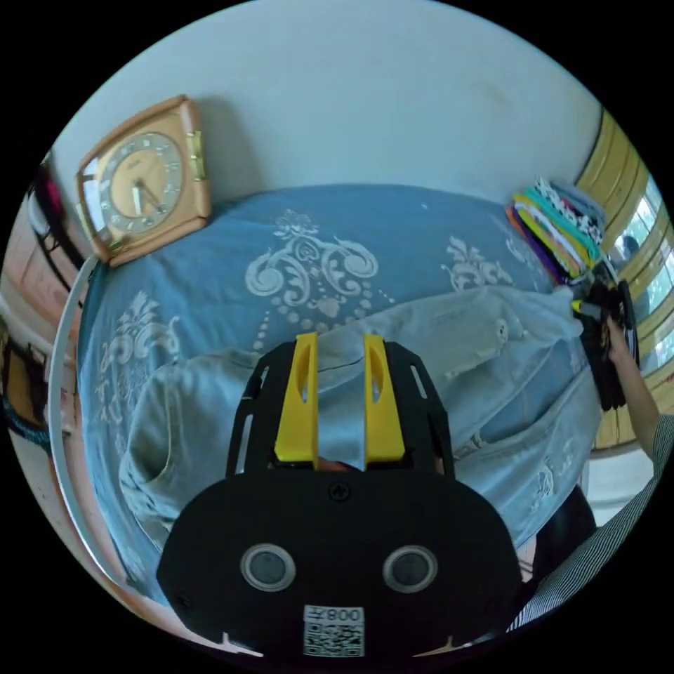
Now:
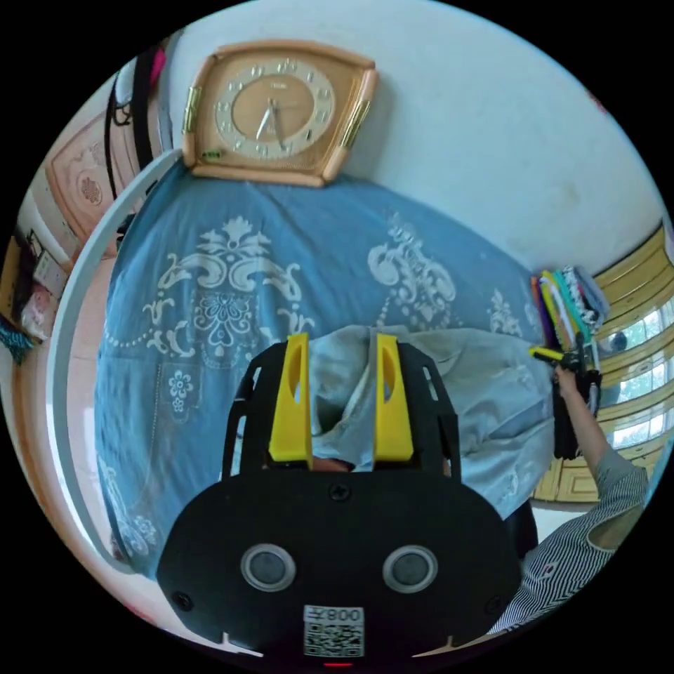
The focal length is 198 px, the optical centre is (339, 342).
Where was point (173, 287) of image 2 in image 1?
[107, 370]
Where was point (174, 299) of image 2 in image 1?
[108, 379]
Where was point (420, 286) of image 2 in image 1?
[316, 278]
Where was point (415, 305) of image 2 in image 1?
[309, 304]
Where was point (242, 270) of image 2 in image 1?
[141, 340]
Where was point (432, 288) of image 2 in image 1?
[337, 273]
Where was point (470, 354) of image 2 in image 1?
[415, 338]
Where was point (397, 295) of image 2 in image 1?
[282, 303]
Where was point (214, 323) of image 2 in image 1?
[129, 391]
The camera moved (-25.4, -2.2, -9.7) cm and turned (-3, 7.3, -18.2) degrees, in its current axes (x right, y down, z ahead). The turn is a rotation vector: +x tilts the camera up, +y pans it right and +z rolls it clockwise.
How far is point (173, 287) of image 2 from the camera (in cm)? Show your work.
Same point in image 1: (107, 370)
Lens distortion: too large to triangulate
Estimated depth ≈ 27.9 cm
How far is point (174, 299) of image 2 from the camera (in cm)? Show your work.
Same point in image 1: (108, 379)
Lens distortion: too large to triangulate
Estimated depth ≈ 27.5 cm
